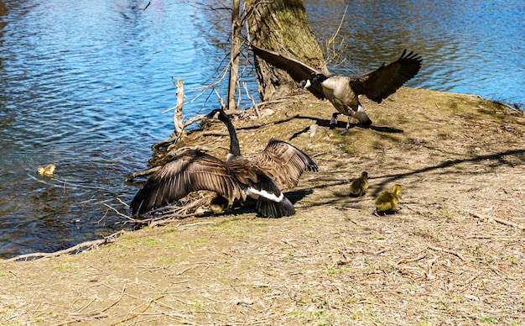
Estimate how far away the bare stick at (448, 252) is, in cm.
500.4
